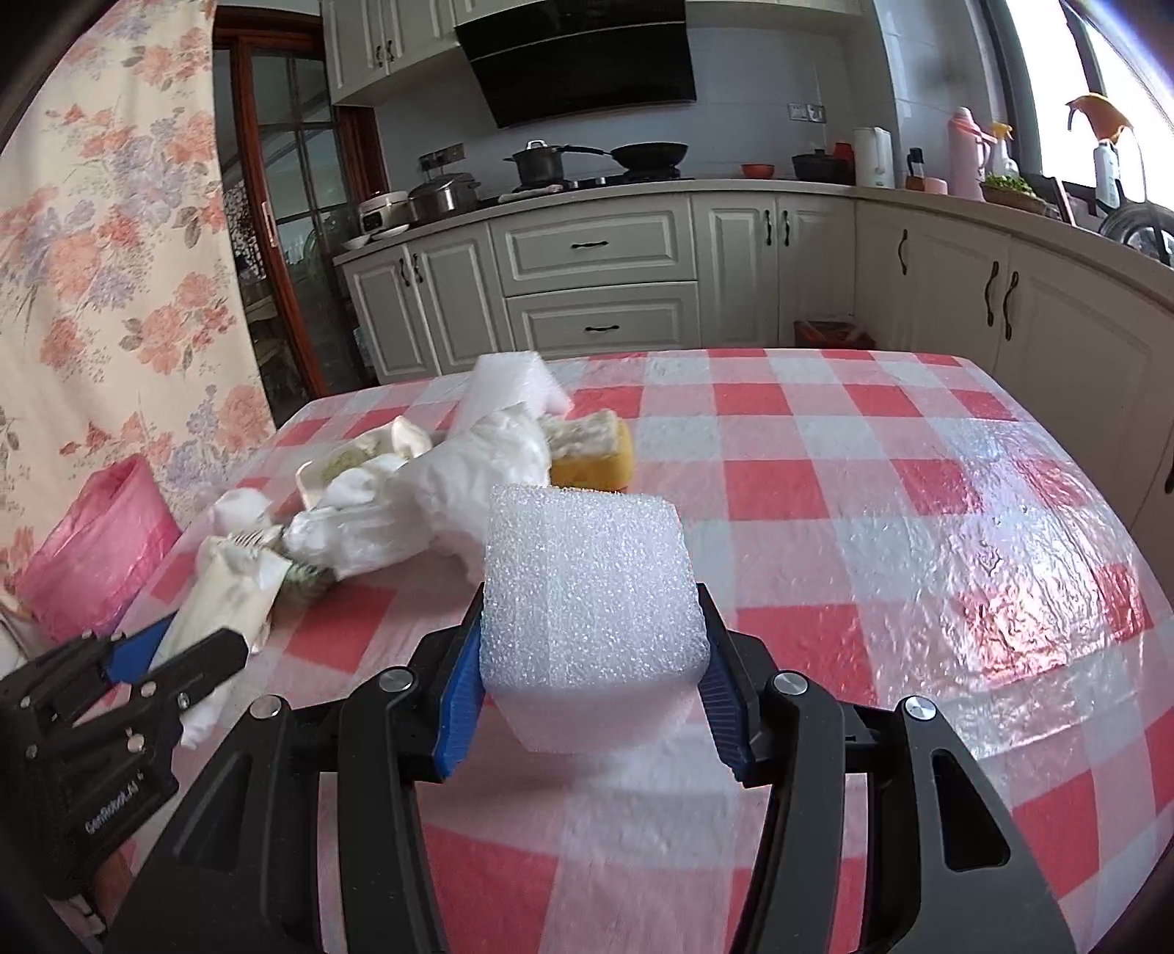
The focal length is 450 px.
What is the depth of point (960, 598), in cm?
15.9
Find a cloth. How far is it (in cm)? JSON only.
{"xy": [878, 514], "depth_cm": 21.3}
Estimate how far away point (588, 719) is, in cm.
10.2
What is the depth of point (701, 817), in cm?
11.9
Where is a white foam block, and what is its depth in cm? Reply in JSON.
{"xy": [593, 624], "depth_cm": 9.9}
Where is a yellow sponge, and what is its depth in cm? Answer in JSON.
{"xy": [593, 455], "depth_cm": 25.3}
